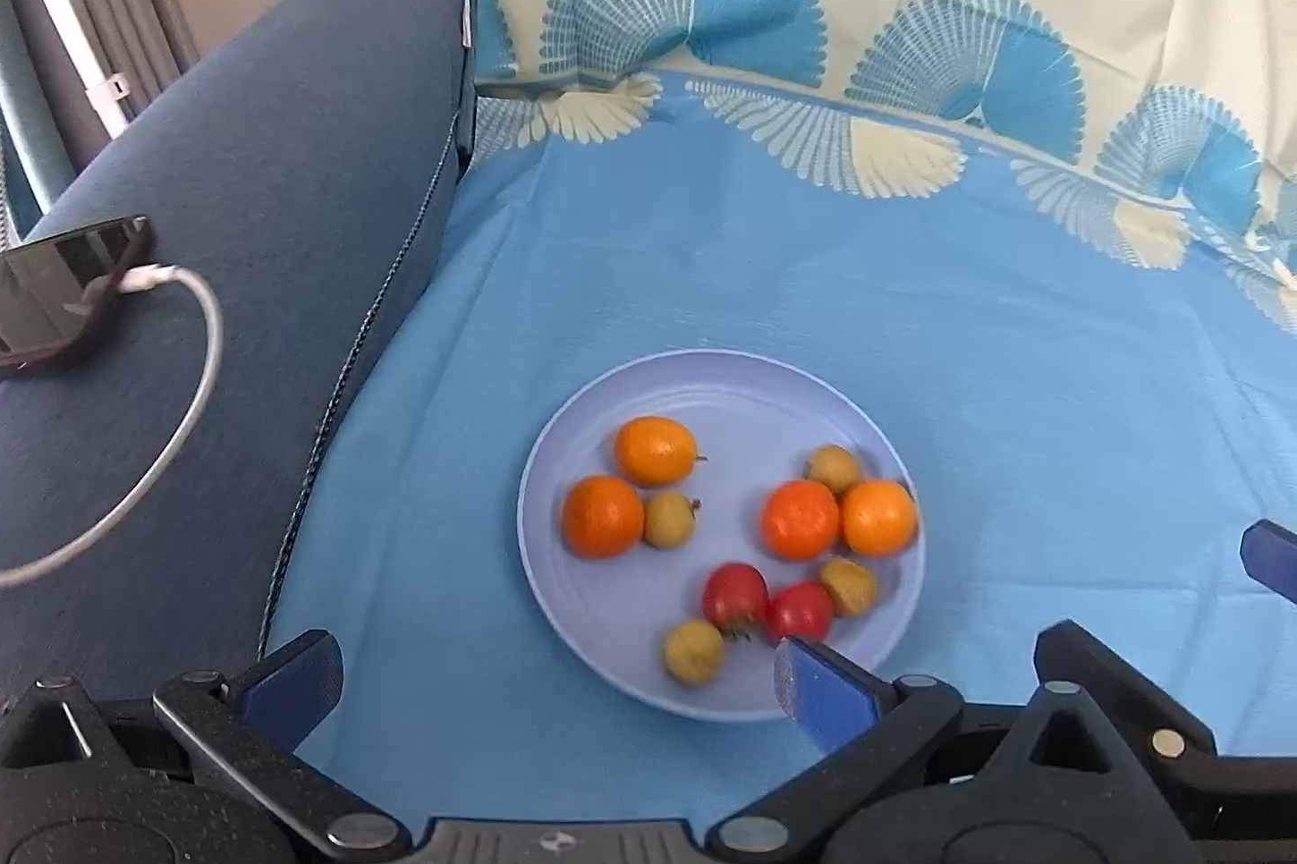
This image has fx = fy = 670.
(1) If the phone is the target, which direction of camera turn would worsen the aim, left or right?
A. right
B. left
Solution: A
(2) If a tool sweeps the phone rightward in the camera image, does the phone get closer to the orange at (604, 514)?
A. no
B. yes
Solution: B
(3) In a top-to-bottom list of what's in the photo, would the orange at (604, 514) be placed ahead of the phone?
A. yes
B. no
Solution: B
